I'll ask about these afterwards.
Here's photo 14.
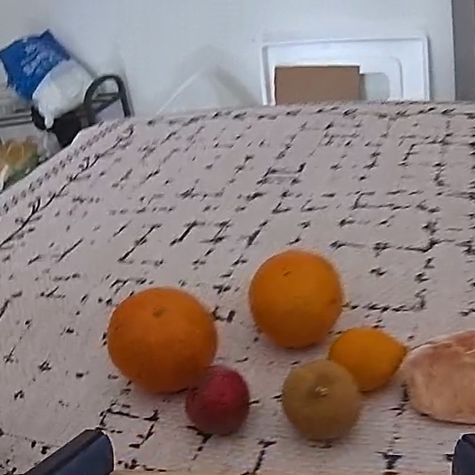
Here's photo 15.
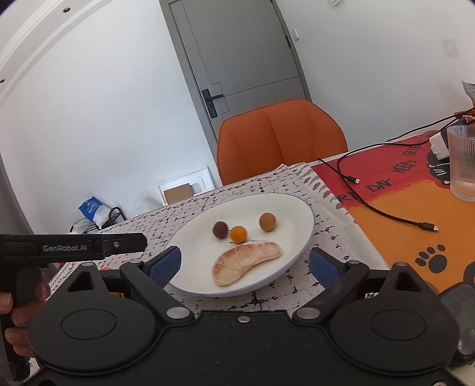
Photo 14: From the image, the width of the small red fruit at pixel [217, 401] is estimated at 25 millimetres.
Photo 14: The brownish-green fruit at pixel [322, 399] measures 26 millimetres across.
